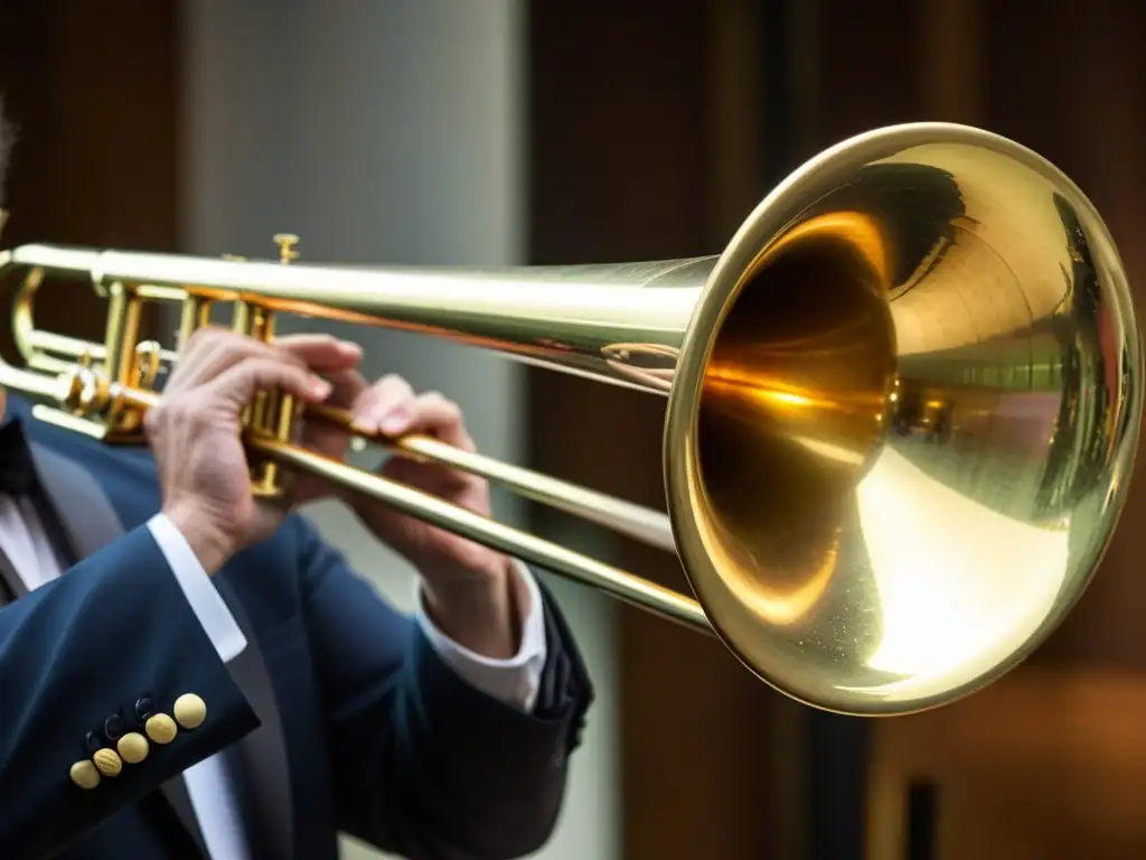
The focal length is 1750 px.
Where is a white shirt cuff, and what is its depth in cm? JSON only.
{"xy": [498, 671], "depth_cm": 104.9}
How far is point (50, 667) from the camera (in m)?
0.844
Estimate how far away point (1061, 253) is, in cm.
82.7
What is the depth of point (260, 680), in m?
1.012
